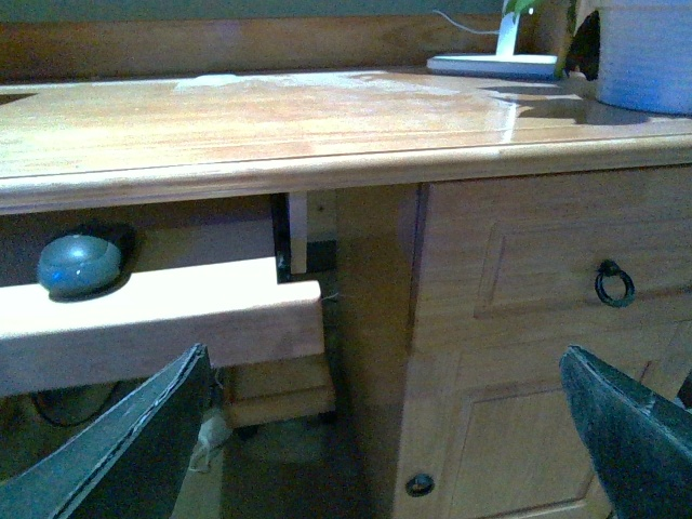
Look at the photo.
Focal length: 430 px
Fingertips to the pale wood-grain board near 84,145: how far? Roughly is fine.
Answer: 0.34m.
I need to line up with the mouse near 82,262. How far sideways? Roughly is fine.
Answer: Left 0.19m.
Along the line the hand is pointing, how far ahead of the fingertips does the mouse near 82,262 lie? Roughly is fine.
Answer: 0.18m.
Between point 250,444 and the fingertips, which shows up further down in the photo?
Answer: Point 250,444.
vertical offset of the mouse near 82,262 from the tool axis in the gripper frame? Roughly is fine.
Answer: Down 0.08m.
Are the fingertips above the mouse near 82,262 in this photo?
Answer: No.
